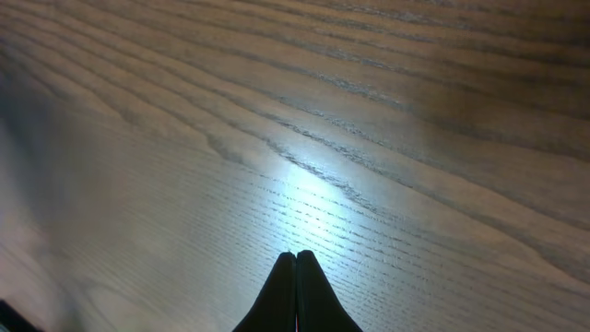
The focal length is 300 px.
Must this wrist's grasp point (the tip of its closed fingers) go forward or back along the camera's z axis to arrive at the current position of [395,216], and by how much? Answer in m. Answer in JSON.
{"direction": "forward", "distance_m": 0.054}

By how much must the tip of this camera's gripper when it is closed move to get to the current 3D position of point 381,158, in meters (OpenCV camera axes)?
(0.043, -0.038, 0.048)

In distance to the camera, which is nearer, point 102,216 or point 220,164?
point 220,164

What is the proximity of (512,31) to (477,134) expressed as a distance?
3.9cm

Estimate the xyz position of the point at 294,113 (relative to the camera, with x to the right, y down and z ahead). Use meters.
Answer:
(0.001, -0.026, 0.156)

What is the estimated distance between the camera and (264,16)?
0.486 ft

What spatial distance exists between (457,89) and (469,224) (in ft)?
0.199

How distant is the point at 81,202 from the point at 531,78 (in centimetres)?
33.9

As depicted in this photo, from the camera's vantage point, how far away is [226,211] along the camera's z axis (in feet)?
0.652

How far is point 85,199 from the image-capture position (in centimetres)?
27.4

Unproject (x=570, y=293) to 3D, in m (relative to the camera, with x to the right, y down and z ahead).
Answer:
(0.117, 0.054, 0.125)

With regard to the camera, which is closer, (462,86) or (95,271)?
(462,86)

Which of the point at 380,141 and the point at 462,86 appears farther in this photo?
the point at 380,141

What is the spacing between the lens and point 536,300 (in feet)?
0.432

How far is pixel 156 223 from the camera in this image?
23.7 centimetres

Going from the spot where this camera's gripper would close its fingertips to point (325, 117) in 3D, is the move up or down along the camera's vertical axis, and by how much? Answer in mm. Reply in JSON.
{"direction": "up", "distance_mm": 58}

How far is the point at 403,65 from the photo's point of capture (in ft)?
0.418

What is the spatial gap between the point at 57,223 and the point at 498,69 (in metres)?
0.395

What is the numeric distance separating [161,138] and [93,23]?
9.1cm

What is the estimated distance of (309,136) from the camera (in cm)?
15.7

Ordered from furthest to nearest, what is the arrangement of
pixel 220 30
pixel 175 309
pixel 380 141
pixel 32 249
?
1. pixel 32 249
2. pixel 175 309
3. pixel 220 30
4. pixel 380 141

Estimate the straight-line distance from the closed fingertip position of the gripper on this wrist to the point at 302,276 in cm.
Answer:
2.2

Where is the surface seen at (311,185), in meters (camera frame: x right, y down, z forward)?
(0.010, 0.012, 0.165)

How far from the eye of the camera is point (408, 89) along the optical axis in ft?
0.424

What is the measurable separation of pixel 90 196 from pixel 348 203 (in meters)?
0.238

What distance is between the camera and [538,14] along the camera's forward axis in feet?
0.342

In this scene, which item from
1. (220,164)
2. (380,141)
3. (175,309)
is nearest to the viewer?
(380,141)
